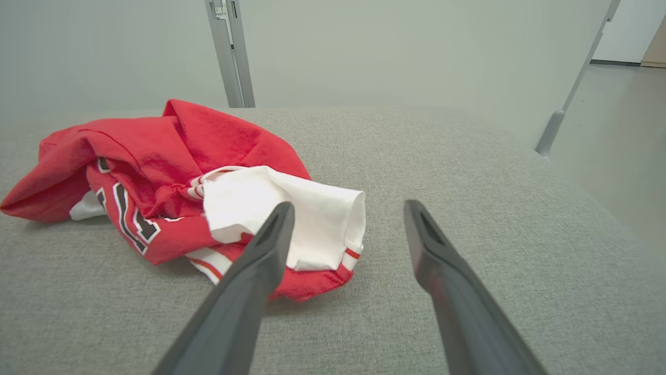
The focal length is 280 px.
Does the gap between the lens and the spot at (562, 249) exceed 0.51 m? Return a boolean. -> False
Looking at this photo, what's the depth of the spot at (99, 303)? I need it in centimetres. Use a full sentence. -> Measured from the camera, the spot at (99, 303) is 18.4 cm away.
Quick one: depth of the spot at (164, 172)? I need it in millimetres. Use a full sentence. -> The spot at (164, 172) appears at a camera distance of 206 mm.
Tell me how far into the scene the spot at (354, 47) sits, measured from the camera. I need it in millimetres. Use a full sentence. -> The spot at (354, 47) appears at a camera distance of 712 mm.
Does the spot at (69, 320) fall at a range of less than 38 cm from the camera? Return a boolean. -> True
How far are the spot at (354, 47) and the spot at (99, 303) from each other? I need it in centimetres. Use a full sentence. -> distance from the spot at (354, 47) to the spot at (99, 303) is roughly 72.2 cm
